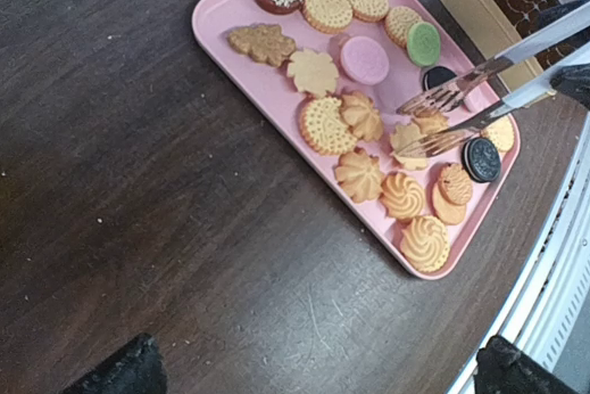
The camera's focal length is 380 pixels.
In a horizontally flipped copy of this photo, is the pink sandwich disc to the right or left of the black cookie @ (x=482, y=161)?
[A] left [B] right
[B] right
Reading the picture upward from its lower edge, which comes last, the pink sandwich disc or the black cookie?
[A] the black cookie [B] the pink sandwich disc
[B] the pink sandwich disc
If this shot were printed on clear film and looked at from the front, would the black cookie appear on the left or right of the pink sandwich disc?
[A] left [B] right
[B] right
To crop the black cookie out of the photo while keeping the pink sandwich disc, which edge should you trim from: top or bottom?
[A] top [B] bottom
[B] bottom
